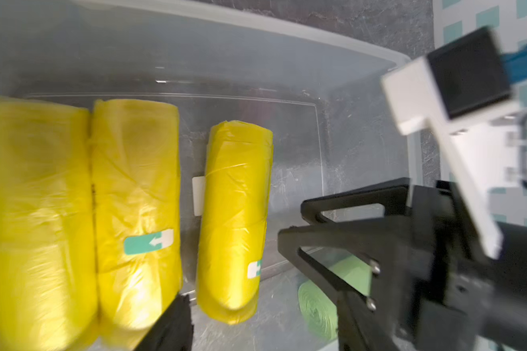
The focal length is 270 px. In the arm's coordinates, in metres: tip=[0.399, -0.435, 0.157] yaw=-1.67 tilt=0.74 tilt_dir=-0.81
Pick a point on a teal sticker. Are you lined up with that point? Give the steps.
Teal sticker: pixel (139, 244)
Spot straight below the gripper: (171, 240)
Error right in the picture ≈ -0.030 m
Error up in the picture ≈ 0.010 m
Picture right, in the arm's axes = (cos(yaw), sin(yaw)) = (cos(-1.67), sin(-1.67)) = (-0.099, -0.995)
Picture up, in the arm's axes = (-sin(yaw), cos(yaw)) = (0.995, -0.099)
Move = error right · picture right + error up · picture up = -0.030 · (-0.099, -0.995) + 0.010 · (0.995, -0.099) = (0.013, 0.029) m
New position = tip + move = (0.399, -0.435) + (0.013, 0.029) = (0.412, -0.406) m
Distance to move = √(0.013² + 0.029²) = 0.032 m
Lined up (within 0.02 m)? 0.032 ≥ 0.02, so no
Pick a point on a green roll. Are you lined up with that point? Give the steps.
Green roll: pixel (322, 308)
Spot straight below the gripper: (171, 240)
Error right in the picture ≈ 0.125 m
Error up in the picture ≈ -0.063 m
Picture right, in the arm's axes = (cos(yaw), sin(yaw)) = (cos(-1.67), sin(-1.67)) = (-0.099, -0.995)
Picture up, in the arm's axes = (-sin(yaw), cos(yaw)) = (0.995, -0.099)
Move = error right · picture right + error up · picture up = 0.125 · (-0.099, -0.995) + (-0.063) · (0.995, -0.099) = (-0.075, -0.118) m
New position = tip + move = (0.399, -0.435) + (-0.075, -0.118) = (0.324, -0.553) m
Distance to move = √((-0.075)² + (-0.118)²) = 0.140 m
Lined up (within 0.02 m)? 0.140 ≥ 0.02, so no
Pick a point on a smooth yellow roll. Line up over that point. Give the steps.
Smooth yellow roll: pixel (27, 136)
Spot straight below the gripper: (171, 240)
Error right in the picture ≈ -0.081 m
Error up in the picture ≈ 0.063 m
Picture right, in the arm's axes = (cos(yaw), sin(yaw)) = (cos(-1.67), sin(-1.67)) = (-0.099, -0.995)
Picture up, in the arm's axes = (-sin(yaw), cos(yaw)) = (0.995, -0.099)
Move = error right · picture right + error up · picture up = -0.081 · (-0.099, -0.995) + 0.063 · (0.995, -0.099) = (0.071, 0.074) m
New position = tip + move = (0.399, -0.435) + (0.071, 0.074) = (0.470, -0.361) m
Distance to move = √(0.071² + 0.074²) = 0.103 m
Lined up before the move (within 0.02 m)? 0.103 ≥ 0.02, so no
